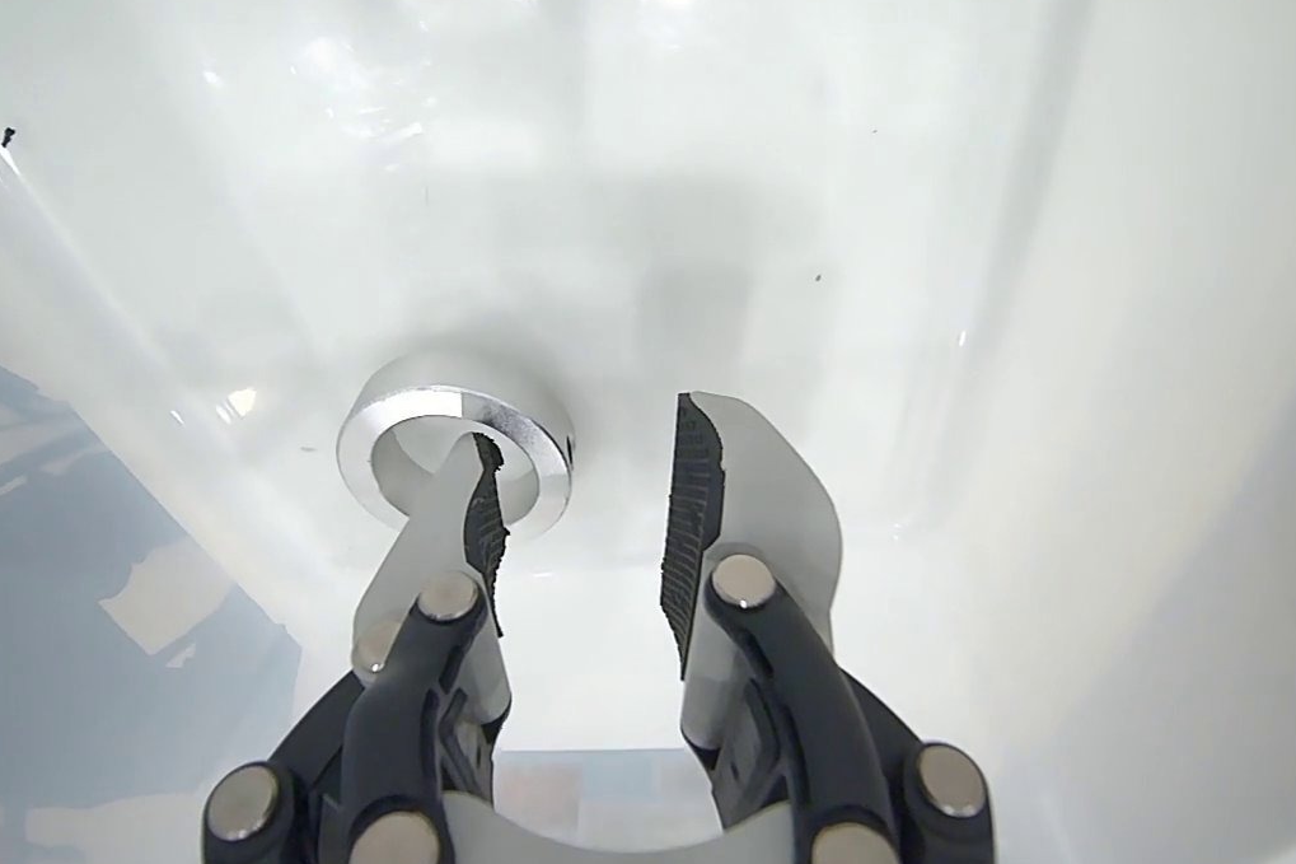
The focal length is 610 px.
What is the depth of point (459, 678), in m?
0.078
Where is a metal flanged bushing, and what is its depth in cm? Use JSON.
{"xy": [429, 398], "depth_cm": 12.6}
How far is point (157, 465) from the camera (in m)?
0.155
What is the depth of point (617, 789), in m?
0.136
